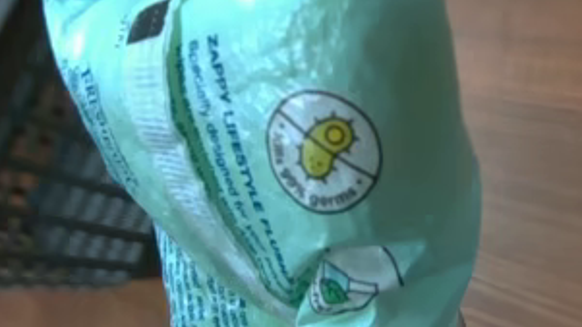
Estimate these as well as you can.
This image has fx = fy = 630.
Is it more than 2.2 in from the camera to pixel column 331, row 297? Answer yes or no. yes
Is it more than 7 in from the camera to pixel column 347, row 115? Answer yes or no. no
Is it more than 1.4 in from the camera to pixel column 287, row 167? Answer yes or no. yes
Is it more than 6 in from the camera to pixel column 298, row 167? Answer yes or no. no
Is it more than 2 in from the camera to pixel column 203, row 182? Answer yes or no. yes
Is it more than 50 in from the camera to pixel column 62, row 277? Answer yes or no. no
